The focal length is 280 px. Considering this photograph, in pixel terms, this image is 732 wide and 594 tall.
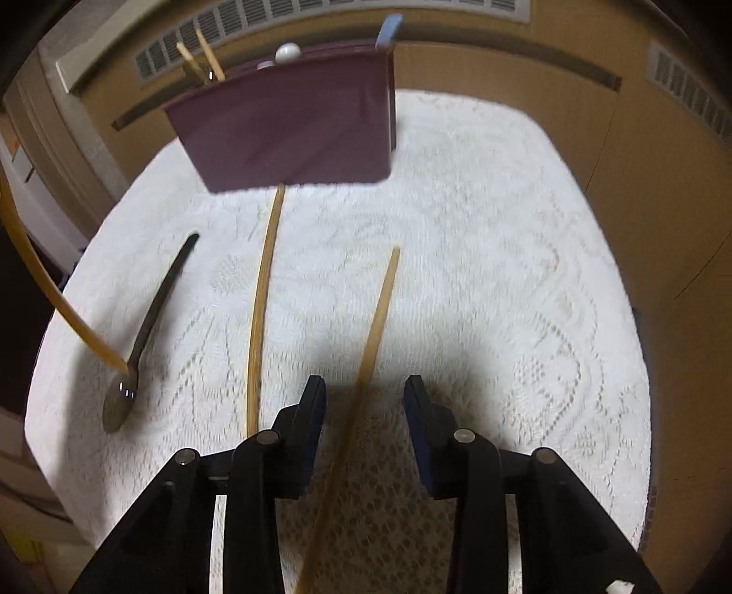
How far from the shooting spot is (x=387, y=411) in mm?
119

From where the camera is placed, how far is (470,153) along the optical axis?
0.209 m

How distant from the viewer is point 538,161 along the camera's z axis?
20.1 centimetres

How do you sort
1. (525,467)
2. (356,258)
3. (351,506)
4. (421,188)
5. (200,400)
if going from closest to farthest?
(525,467) < (351,506) < (200,400) < (356,258) < (421,188)

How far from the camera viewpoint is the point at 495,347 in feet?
0.416

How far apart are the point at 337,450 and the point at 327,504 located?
0.026 m

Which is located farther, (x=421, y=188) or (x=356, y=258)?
(x=421, y=188)

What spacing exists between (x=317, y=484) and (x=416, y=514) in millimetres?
45

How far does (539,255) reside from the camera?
0.150 m

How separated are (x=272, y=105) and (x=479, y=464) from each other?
8.55 inches

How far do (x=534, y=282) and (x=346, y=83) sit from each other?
0.535ft

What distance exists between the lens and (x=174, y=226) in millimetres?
214

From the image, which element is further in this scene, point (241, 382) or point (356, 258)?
point (356, 258)

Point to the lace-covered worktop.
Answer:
[503, 274]

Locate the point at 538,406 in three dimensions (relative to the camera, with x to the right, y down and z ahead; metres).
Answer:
(0.082, 0.045, 0.108)

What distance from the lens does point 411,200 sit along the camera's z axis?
0.604 ft

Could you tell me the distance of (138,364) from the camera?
0.143 metres

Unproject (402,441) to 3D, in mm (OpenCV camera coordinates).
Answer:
(16, 57, 111)

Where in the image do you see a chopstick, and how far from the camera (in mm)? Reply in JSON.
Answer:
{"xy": [373, 329], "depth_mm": 140}
